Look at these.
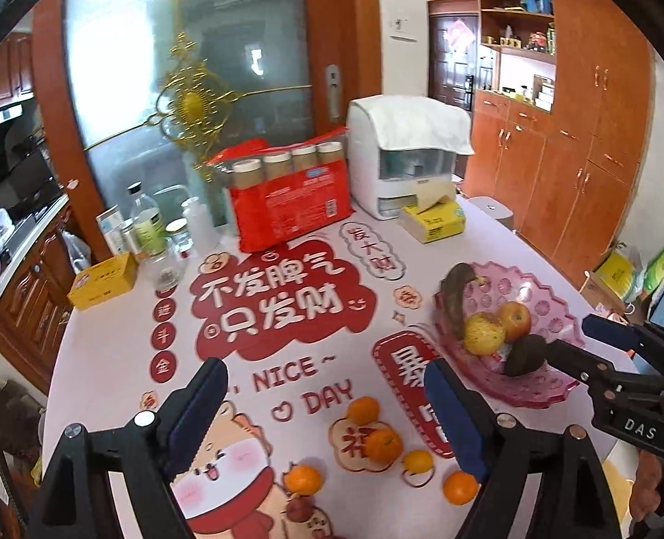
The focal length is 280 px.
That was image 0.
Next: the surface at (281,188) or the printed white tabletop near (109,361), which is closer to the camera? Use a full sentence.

In this photo, of the surface at (281,188) and the printed white tabletop near (109,361), the one closer to the camera is the printed white tabletop near (109,361).

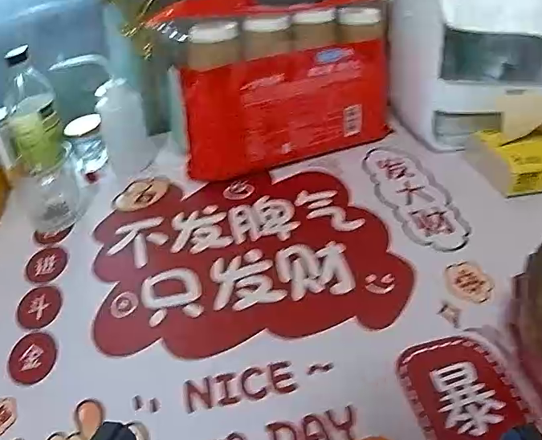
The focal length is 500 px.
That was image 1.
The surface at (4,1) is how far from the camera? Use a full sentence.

The scene depth at the surface at (4,1) is 23.9 inches.

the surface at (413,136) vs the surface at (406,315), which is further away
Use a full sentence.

Between the surface at (413,136) and the surface at (406,315), the more distant from the lens is the surface at (413,136).

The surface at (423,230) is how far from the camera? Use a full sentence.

Relative to the camera, the surface at (423,230) sits at a depth of 21.2 inches.

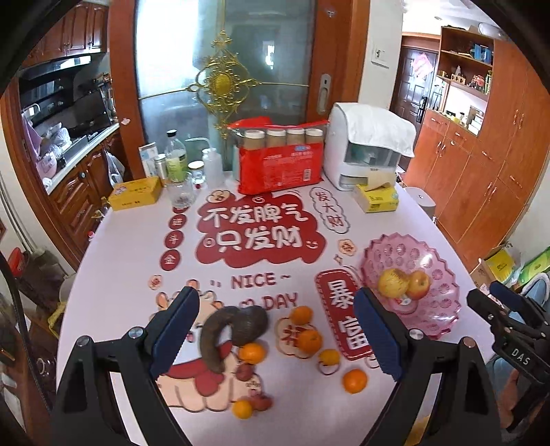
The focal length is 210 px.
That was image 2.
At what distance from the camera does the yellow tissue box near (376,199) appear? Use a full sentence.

The range from the camera to the yellow tissue box near (376,199) is 23.6 inches.

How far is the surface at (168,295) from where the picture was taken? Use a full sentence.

Looking through the camera, the surface at (168,295) is about 15.6 inches away.

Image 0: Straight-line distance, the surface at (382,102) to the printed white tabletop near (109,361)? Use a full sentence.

The 3D distance between the surface at (382,102) and the printed white tabletop near (109,361) comes to 29.8 inches.

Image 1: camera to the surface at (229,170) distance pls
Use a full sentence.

The distance from the camera to the surface at (229,170) comes out to 24.5 inches.

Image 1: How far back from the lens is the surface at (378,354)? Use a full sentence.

Looking through the camera, the surface at (378,354) is about 16.1 inches away.

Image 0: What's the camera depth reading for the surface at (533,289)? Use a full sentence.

Looking through the camera, the surface at (533,289) is about 16.5 inches away.

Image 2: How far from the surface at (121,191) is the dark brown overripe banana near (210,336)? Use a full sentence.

The estimated distance from the surface at (121,191) to the dark brown overripe banana near (210,336) is 22.6 inches.

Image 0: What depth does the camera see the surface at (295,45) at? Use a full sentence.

The camera sees the surface at (295,45) at a depth of 20.9 inches.

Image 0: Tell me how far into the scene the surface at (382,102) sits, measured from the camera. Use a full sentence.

The distance from the camera to the surface at (382,102) is 20.7 inches.

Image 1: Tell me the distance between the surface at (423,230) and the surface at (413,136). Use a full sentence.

Measured in 3D, the distance from the surface at (423,230) to the surface at (413,136) is 8.9 inches.

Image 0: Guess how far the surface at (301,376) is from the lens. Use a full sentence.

Seen from the camera, the surface at (301,376) lies at a depth of 14.9 inches.

